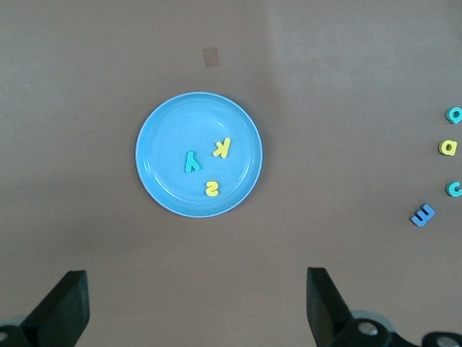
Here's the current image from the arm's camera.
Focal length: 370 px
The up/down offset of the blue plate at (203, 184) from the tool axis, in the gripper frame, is 0.055 metres down.
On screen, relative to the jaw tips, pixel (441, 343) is lower.
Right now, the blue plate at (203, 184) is 0.439 metres from the gripper tips.
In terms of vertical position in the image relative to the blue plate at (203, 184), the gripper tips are further down.
